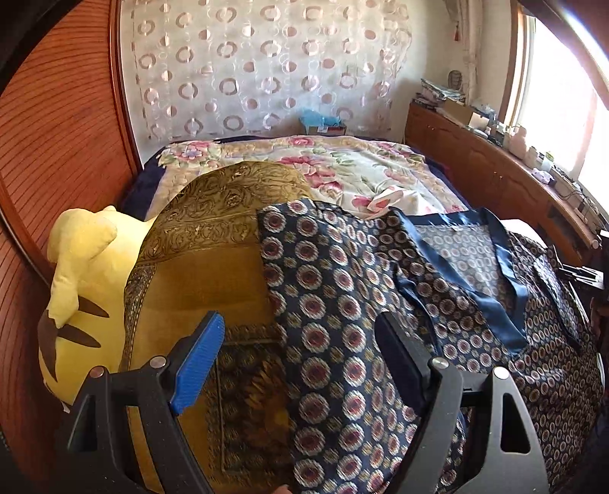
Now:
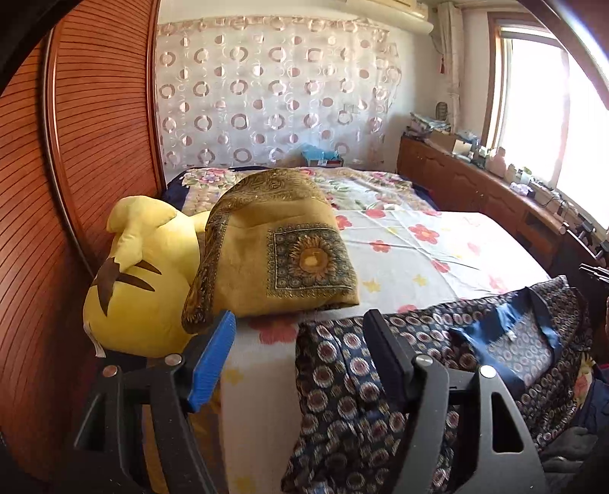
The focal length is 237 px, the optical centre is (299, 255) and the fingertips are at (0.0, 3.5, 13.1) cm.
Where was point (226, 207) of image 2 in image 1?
[150, 253]
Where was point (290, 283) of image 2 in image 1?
[247, 461]
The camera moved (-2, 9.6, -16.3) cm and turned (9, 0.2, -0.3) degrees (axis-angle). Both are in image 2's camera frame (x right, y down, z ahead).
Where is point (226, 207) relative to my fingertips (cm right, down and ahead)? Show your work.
Match in image 1: (150, 253)
Lens distortion: large, but it mostly cancels out here
Without the rotation = (150, 253) rotated by (-9, -0.2, 0.3) degrees = (147, 290)
Parallax in y = 290 - 207 = 83 px
Pixels from centre = 290 - 255 = 35 px
Depth = (focal length * move down - pixels from centre * move ahead) / parallax = (237 * 9.6 - 35 * (-16.3)) / 83 = (2275.2 - (-570.5)) / 83 = 2845.7 / 83 = 34.3 cm
Right of the camera ≈ -11.0 cm
Down from the camera ≈ -7.3 cm
Offset = (right, down, depth) - fingertips = (-11.0, -7.3, 34.3) - (0.0, 3.5, 13.1) = (-11.0, -10.8, 21.2) cm
If I closed now, would that point be between the fingertips? no
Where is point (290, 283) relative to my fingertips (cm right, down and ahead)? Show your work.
Match in image 1: (247, 461)
Lens distortion: too large to triangulate
Estimated depth ≈ 23.2 cm
Right of the camera = (x - centre x) * depth / focal length = (290 - 299) * 23.2 / 237 = -0.9 cm
Down from the camera = (y - centre y) * depth / focal length = (283 - 255) * 23.2 / 237 = 2.7 cm
Offset = (right, down, depth) - fingertips = (-0.9, 2.7, 23.2) - (0.0, 3.5, 13.1) = (-0.9, -0.8, 10.1) cm
If I closed now, would that point be between the fingertips? no
